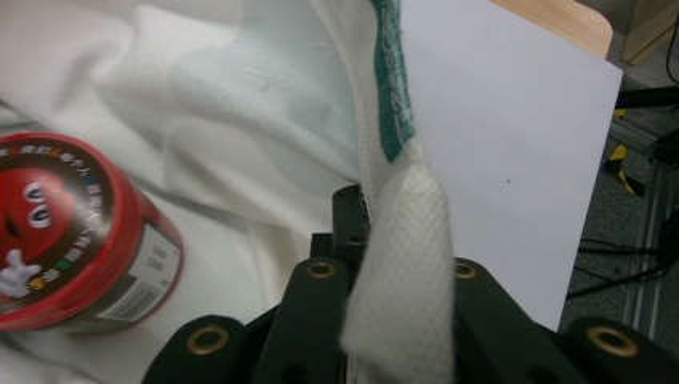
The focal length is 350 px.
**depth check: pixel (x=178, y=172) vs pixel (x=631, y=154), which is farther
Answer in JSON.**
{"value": "pixel (x=631, y=154)"}

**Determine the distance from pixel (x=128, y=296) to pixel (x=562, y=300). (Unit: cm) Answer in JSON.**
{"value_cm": 22.4}

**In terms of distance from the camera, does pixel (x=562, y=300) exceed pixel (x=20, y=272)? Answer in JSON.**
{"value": true}

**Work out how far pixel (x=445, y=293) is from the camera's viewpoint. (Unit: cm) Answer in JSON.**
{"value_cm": 6.5}

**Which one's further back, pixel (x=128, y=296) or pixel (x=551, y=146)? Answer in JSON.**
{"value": "pixel (x=551, y=146)"}

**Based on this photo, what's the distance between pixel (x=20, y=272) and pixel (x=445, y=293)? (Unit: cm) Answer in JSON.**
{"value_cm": 11.9}

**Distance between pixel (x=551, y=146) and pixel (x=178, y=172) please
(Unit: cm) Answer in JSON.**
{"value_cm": 24.1}

